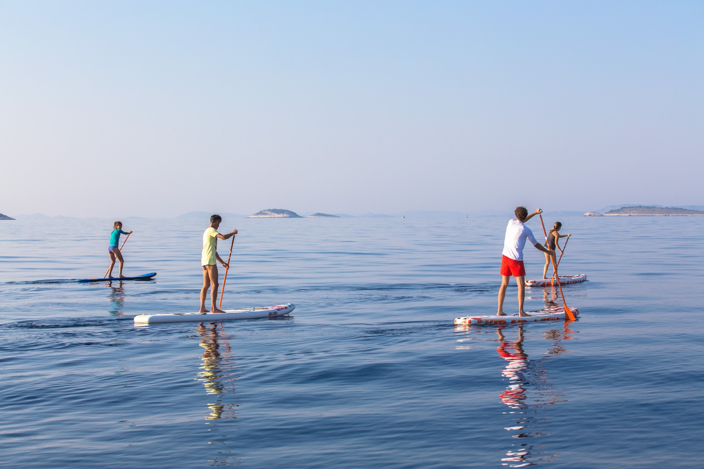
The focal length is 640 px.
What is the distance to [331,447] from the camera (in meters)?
6.21

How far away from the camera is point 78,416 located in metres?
7.16

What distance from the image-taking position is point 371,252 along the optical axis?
37219mm

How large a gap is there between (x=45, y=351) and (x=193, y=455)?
5530 mm

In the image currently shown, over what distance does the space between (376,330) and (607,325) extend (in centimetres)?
456

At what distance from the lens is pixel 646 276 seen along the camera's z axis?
22.2m

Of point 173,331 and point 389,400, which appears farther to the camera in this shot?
point 173,331

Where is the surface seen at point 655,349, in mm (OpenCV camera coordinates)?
(4813, 1825, 10195)

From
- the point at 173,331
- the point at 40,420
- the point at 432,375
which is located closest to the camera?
the point at 40,420

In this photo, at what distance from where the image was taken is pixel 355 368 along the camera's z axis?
914 cm

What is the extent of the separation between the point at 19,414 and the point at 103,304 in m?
9.38

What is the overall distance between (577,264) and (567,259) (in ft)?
11.8

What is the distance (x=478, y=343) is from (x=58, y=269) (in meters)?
22.0

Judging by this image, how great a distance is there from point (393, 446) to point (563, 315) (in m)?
7.99

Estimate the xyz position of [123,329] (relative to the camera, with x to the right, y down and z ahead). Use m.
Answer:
(-4.41, 1.84, 12.44)

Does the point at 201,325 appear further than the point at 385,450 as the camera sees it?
Yes

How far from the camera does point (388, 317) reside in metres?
14.0

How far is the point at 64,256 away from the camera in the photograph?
117ft

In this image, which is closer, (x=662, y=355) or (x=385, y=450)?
(x=385, y=450)

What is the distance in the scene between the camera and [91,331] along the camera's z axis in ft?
39.9

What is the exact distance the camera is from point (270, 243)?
5278cm

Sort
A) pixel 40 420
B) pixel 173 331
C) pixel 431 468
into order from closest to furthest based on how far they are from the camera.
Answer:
pixel 431 468 → pixel 40 420 → pixel 173 331

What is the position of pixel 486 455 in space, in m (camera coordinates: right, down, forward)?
(1.24, 2.05, 5.94)
